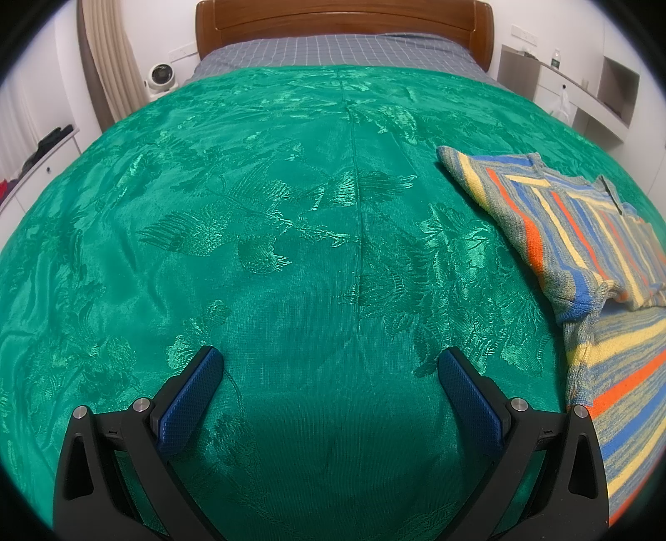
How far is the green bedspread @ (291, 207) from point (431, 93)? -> 41.3 cm.
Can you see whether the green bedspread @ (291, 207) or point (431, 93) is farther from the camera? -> Point (431, 93).
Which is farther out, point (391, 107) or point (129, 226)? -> Point (391, 107).
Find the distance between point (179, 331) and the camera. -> 9.4 cm.
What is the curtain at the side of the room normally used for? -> It is normally used to cover a window, for privacy or to block light.
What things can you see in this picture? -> A bed with a green cover, a striped garment, a wooden headboard, a curtain, some white furniture and two gripper fingers are in view.
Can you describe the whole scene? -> This is a bedroom seen from the foot of a bed, with a shiny green floral cover spread over it and a striped knitted garment lying on the right. A wooden headboard stands at the far end, with white furniture on both sides of the room and a curtain at the left. Two dark gripper fingers with blue pads reach in from the bottom of the view.
